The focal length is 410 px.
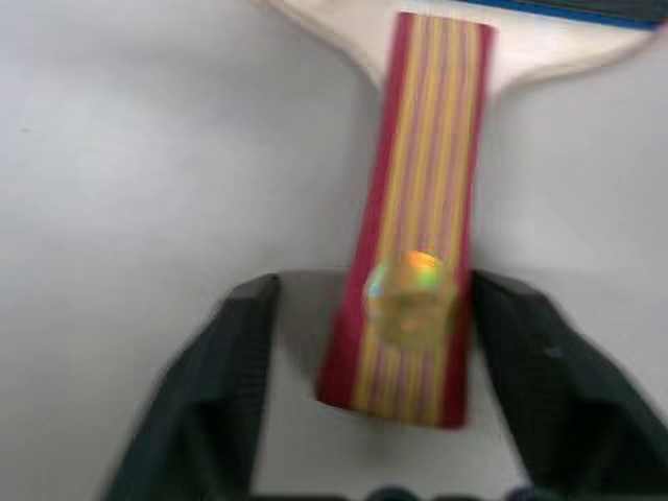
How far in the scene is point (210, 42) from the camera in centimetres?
12.5

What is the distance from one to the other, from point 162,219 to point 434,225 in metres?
0.075

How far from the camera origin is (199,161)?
0.119 metres

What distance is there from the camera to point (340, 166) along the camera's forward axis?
0.117 m

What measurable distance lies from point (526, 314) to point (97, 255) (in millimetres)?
110

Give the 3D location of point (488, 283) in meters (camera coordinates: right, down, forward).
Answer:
(0.034, 0.007, 0.086)

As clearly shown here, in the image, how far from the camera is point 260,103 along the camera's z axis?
0.398ft

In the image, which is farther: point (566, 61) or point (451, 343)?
point (566, 61)

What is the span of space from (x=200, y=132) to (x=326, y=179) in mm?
40

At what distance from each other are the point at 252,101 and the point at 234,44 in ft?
0.066

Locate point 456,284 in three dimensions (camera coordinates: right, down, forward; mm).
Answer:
(28, 7, 91)

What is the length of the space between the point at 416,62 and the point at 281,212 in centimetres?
5.3

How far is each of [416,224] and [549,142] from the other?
0.054 m

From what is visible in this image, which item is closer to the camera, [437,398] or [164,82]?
[437,398]

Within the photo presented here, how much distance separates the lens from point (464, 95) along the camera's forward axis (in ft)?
0.332

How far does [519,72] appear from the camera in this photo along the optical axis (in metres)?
0.116

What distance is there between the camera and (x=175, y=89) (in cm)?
12.3

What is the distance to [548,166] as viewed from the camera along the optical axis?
0.114 meters

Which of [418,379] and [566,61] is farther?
[566,61]

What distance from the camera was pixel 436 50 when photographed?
4.08 inches

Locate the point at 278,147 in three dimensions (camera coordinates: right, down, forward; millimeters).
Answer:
(-15, -30, 119)
